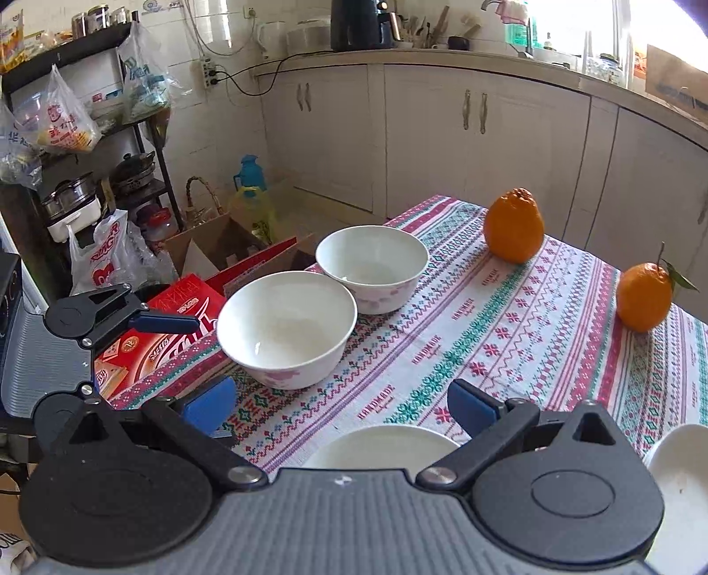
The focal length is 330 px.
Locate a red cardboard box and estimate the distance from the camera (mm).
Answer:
(166, 349), 495 mm

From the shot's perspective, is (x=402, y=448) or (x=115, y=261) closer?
(x=402, y=448)

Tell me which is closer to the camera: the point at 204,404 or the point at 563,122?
the point at 204,404

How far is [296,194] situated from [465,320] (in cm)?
162.6

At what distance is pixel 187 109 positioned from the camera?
1.305 meters

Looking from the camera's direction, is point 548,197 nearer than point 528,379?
No

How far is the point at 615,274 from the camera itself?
35.7 cm

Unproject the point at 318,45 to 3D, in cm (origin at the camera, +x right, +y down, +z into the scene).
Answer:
(-11.3, -122.8, 122.0)

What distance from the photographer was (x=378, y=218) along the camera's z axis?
1.481 metres

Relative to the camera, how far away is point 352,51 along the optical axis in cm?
101.7

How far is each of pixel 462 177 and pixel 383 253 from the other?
89.9 centimetres

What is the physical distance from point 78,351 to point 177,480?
18.0cm

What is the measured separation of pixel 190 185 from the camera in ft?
4.818

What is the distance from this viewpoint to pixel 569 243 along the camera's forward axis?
88.4cm

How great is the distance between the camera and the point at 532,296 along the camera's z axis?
1.104 feet

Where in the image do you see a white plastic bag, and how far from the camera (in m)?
(104, 261), 0.933 m

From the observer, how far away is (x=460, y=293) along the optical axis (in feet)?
1.139

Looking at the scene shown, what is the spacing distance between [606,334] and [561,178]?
76.1cm

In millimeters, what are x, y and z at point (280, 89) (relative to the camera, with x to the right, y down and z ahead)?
(-318, -1100, 1421)

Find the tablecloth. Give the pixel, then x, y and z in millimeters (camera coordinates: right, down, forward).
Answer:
(509, 350), at (159, 44, 284)
